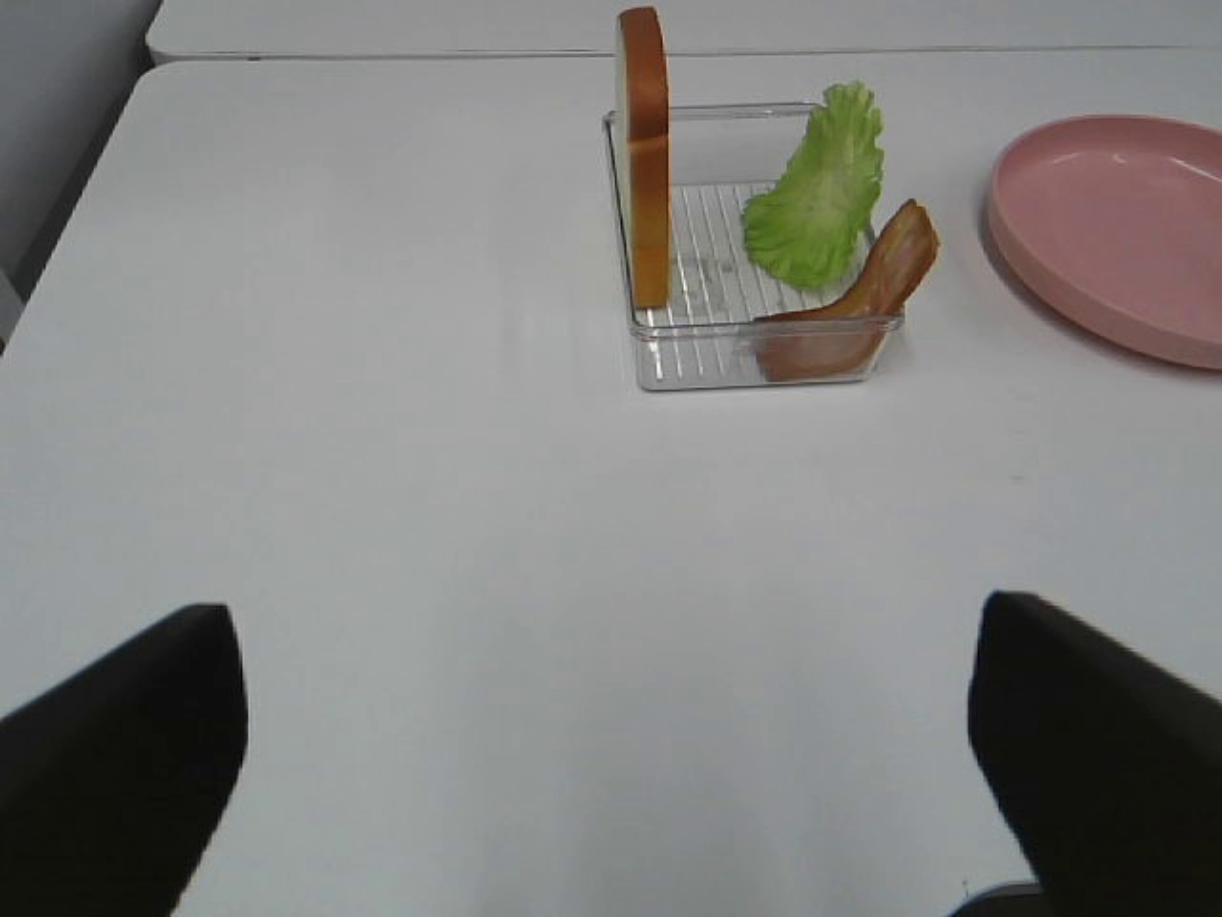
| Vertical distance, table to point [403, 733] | 0 inches |
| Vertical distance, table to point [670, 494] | 0 inches |
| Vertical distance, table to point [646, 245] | 2 inches |
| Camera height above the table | 14 inches |
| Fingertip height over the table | 10 inches |
